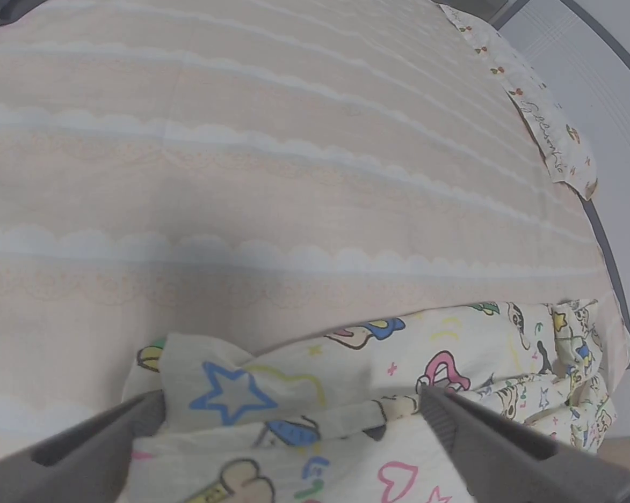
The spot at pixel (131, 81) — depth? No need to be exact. 6 in
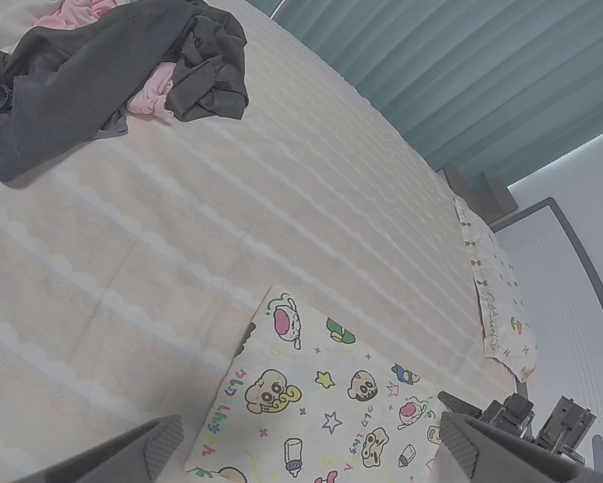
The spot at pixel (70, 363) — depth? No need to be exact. 7 in
